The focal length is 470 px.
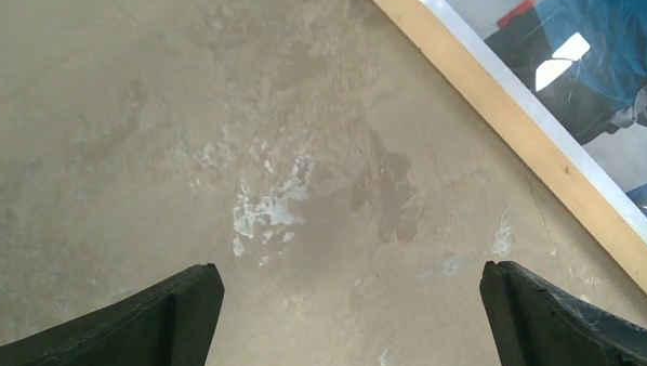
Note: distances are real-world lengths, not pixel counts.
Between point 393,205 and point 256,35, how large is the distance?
5.58 inches

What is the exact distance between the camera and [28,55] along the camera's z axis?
32.7cm

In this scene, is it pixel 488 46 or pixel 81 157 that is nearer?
pixel 488 46

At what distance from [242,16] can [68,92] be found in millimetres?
123

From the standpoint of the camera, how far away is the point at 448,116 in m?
0.295

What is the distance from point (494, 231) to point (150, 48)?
25.3 cm

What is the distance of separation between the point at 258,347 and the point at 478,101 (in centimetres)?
21.0

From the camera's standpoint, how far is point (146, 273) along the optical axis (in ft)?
1.011

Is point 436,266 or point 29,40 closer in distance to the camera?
point 436,266

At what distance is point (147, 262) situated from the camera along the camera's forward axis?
0.309 meters

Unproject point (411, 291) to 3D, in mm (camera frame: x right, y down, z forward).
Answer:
(56, 69, 290)

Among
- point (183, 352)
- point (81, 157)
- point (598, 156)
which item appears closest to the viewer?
point (183, 352)

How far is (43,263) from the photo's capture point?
315 millimetres

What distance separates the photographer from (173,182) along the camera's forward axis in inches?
12.23

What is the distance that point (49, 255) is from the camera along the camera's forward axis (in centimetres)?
31.5

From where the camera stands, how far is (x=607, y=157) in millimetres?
266

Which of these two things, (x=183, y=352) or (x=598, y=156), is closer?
(x=183, y=352)

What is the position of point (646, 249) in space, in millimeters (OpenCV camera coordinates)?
(199, 41, 263)

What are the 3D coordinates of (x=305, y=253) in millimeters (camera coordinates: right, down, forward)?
(-10, 45, 299)

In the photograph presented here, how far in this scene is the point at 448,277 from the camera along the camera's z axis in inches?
11.33

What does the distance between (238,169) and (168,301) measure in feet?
0.645

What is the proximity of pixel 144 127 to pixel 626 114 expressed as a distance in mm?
299

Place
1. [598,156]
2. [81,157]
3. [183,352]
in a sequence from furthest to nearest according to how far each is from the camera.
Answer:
1. [81,157]
2. [598,156]
3. [183,352]
